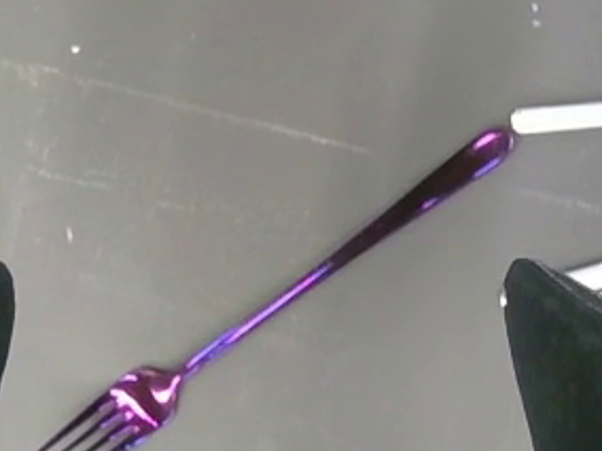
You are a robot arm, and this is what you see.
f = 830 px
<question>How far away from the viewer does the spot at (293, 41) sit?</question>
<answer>296 mm</answer>
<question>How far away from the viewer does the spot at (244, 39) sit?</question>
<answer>299 mm</answer>
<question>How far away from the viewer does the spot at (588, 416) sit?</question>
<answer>115 mm</answer>
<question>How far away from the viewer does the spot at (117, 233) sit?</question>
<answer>319 mm</answer>
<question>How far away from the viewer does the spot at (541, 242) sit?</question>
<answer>286 mm</answer>
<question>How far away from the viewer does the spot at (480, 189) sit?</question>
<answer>288 mm</answer>
